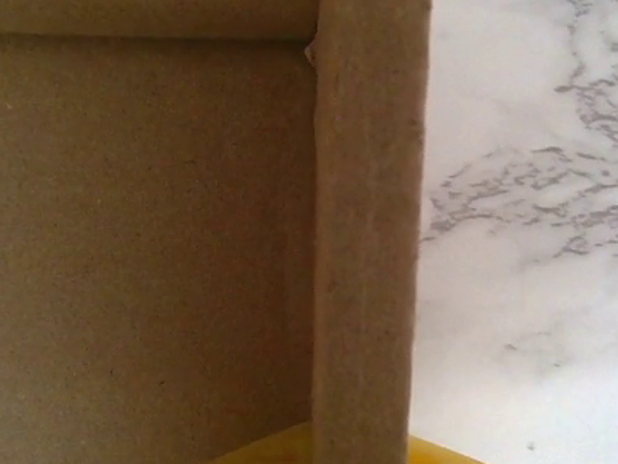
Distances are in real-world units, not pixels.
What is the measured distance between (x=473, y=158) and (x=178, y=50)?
5.8 centimetres

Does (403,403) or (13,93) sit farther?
(13,93)

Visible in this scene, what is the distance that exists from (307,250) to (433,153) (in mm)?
30

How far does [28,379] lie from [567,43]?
120 mm

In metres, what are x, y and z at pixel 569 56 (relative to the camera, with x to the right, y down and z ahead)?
(0.053, -0.036, 0.119)

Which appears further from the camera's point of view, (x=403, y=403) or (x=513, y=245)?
(x=513, y=245)

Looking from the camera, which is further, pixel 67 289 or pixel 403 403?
pixel 67 289

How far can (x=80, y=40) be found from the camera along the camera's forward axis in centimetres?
10.5

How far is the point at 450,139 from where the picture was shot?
0.115m

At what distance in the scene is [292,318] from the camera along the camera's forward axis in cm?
11.3

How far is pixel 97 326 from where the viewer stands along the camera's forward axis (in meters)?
0.109

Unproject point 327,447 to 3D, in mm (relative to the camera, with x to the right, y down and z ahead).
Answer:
(2, 20, 56)

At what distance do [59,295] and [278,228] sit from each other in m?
0.040

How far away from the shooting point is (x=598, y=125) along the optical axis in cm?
12.1

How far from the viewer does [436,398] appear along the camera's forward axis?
0.119m

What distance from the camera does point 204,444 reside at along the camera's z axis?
0.113 m

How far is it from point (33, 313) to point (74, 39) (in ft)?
0.156

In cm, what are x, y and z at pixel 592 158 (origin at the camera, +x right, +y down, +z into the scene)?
(5.9, -1.5, 12.2)

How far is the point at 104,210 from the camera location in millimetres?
108

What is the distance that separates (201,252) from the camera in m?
0.110

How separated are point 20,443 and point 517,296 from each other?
0.316 feet
